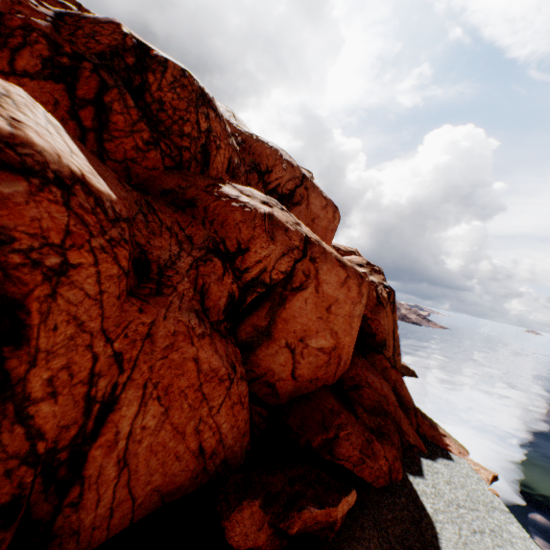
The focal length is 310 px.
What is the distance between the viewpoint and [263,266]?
16783 millimetres

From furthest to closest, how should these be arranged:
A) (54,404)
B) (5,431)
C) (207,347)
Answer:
(207,347), (54,404), (5,431)

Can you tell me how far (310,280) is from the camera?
20.5 meters

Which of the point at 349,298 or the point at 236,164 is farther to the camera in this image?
the point at 236,164

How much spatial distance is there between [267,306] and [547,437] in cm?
3915

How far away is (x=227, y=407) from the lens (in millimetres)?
13501

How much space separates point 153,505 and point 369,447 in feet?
39.2

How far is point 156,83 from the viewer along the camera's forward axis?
53.9 ft

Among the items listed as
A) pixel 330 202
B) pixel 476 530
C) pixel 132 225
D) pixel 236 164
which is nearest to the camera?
pixel 132 225

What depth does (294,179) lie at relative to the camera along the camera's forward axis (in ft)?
105

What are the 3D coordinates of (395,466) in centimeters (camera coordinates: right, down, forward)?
(695, 1096, 1795)

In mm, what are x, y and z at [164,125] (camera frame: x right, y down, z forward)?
(-6141, -8346, 16844)

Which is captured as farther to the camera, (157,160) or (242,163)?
(242,163)

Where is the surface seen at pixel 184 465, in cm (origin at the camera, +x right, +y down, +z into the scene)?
(-350, 733, 1194)

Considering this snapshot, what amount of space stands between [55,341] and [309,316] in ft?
49.5

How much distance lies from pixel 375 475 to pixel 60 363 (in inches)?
643

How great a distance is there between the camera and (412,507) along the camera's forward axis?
639 inches

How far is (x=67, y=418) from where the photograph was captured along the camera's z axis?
8.40 m

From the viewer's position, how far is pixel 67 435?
8.51 metres

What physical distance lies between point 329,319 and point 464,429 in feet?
77.7

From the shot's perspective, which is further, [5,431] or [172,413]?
[172,413]

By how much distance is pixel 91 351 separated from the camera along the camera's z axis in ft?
28.3

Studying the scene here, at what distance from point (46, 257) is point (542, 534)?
97.0ft
